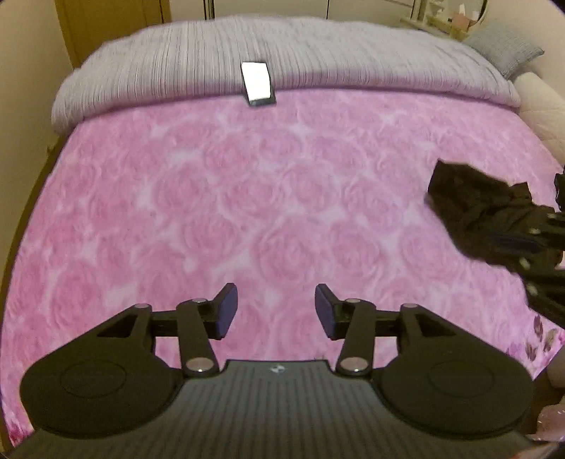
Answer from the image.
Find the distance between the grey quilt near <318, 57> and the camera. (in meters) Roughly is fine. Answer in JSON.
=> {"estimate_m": 0.67}
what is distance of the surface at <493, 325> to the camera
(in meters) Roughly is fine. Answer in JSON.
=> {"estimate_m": 0.32}
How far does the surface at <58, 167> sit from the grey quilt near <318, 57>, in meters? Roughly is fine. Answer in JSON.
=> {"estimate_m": 0.81}
